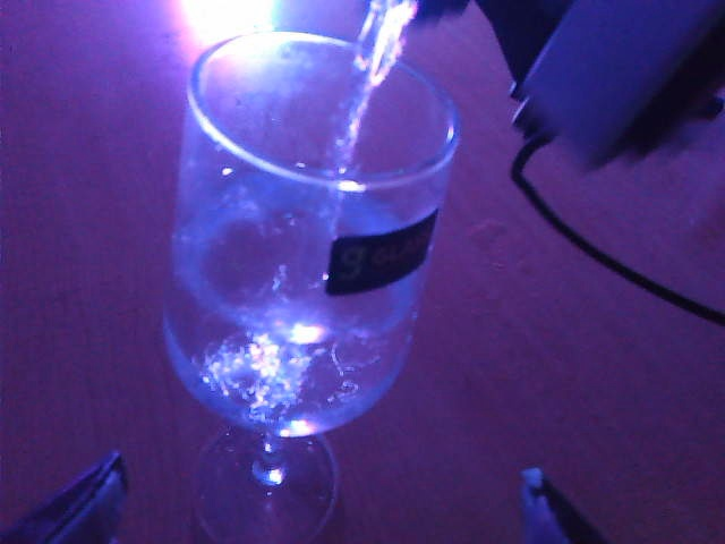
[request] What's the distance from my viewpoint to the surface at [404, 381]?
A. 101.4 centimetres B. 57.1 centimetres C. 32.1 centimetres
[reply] C.
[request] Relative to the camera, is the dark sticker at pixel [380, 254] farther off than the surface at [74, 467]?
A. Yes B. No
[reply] B.
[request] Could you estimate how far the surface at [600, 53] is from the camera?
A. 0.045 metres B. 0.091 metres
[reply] B.
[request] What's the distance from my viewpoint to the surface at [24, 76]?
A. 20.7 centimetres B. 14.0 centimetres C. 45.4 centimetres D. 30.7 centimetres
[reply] C.
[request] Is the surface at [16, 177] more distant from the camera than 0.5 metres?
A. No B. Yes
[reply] A.
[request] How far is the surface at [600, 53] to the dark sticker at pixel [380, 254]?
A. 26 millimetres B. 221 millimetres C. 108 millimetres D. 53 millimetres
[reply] D.
